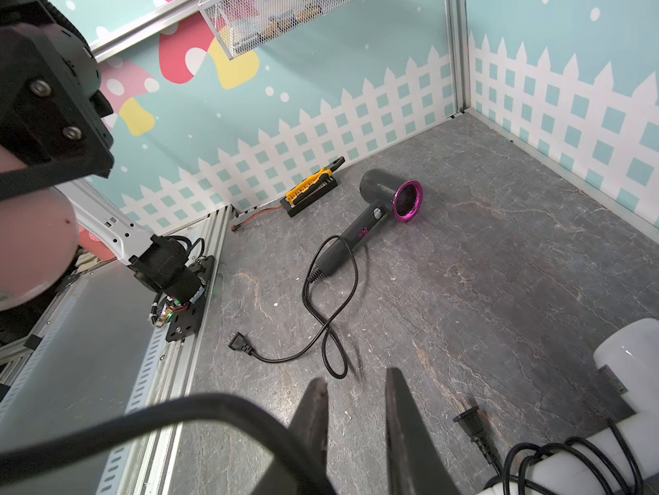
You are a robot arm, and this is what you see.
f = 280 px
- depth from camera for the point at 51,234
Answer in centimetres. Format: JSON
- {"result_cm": 14.7}
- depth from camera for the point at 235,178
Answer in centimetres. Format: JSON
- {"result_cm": 81.7}
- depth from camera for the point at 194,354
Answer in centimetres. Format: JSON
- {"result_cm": 53.7}
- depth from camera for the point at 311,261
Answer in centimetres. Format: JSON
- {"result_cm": 56.9}
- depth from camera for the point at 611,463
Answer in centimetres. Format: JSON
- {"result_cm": 20.4}
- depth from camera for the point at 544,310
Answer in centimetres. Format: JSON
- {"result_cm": 33.6}
